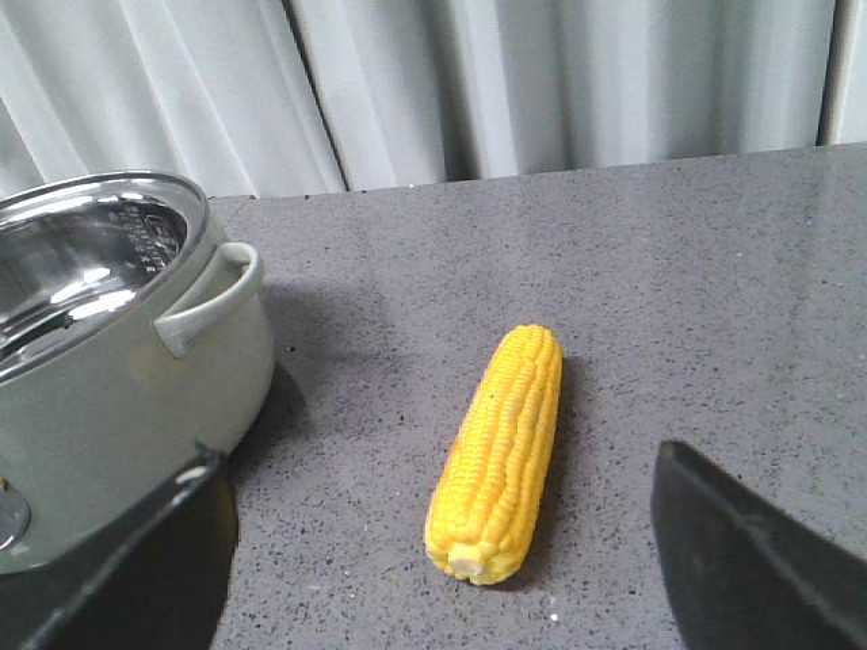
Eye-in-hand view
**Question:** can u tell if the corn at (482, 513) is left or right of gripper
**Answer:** Right

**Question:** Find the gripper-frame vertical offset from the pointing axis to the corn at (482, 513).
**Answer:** Down by 11.5 centimeters

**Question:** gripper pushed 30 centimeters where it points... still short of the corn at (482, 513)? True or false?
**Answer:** False

